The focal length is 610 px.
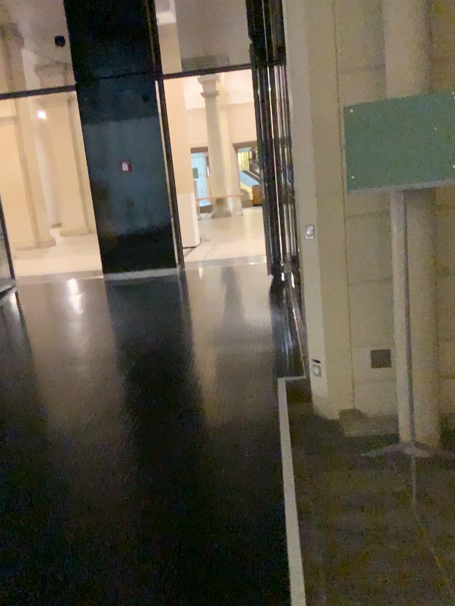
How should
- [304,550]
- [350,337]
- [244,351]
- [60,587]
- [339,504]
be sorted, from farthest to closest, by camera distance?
1. [244,351]
2. [350,337]
3. [339,504]
4. [304,550]
5. [60,587]

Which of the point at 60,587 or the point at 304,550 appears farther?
the point at 304,550

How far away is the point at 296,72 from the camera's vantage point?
3.52 m

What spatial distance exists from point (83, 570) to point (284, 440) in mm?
1141

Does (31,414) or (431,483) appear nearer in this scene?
(431,483)

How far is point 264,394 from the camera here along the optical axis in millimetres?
3952

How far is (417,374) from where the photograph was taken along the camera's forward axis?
352 centimetres

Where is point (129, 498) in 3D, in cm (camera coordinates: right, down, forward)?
(-47, 95, 292)

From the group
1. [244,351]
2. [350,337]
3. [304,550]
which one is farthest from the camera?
[244,351]

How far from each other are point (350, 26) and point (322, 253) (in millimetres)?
1264

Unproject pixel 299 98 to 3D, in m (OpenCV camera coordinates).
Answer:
(0.41, -1.17, 3.57)

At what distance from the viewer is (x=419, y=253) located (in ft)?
10.4

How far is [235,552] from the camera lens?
245 cm

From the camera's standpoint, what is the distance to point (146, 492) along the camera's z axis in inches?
117

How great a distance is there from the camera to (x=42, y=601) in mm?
2258

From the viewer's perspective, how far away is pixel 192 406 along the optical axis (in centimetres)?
390

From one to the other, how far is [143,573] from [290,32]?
2.91 m

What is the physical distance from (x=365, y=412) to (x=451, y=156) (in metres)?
1.72

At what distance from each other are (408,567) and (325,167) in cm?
219

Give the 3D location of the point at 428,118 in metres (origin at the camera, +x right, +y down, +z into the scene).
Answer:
(0.90, -0.82, 2.78)

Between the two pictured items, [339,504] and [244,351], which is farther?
[244,351]

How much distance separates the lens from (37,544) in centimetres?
262

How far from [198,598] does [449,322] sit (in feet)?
7.62
